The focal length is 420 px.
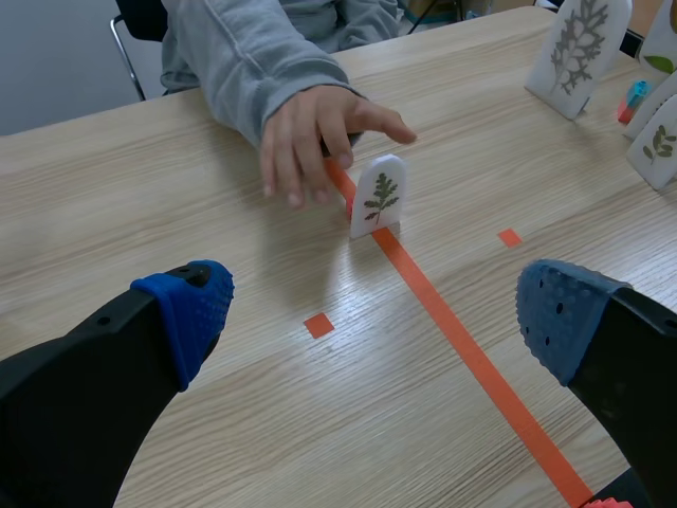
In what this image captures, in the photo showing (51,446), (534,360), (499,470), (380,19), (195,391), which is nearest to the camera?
(51,446)

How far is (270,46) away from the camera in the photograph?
388mm

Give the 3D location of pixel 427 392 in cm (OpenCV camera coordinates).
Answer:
(6.8, 10.3, 32.9)

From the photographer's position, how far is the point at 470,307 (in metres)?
0.375

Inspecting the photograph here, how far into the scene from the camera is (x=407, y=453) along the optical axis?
0.993 feet

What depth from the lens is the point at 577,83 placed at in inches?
20.37

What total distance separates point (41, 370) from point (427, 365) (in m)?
0.311

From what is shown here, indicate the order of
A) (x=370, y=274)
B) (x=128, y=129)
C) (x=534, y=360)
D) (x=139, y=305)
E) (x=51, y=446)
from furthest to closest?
(x=128, y=129) → (x=370, y=274) → (x=534, y=360) → (x=139, y=305) → (x=51, y=446)

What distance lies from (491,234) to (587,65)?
0.265 metres

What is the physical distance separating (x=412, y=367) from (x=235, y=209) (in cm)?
23.9

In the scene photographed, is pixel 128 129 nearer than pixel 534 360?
No

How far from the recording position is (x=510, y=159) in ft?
1.621

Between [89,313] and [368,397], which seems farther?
[89,313]

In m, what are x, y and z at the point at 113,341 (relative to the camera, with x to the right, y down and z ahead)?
(-0.042, 0.014, 0.076)

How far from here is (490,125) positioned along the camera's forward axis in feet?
1.741

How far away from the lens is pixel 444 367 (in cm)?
34.1

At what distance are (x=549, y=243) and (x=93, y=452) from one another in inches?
17.15

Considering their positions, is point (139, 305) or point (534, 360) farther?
point (534, 360)

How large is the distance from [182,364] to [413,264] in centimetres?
32.2

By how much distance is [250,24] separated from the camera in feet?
1.351

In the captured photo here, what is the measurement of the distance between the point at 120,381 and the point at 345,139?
0.282 meters

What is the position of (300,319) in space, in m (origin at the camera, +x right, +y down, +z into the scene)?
(-0.036, 0.049, 0.362)

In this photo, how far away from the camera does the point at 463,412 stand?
32.1 centimetres
